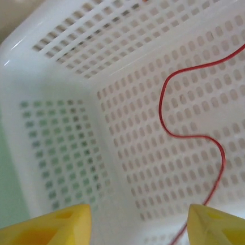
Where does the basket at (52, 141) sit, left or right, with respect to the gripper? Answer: left
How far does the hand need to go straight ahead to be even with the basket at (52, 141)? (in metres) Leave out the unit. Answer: 0.131
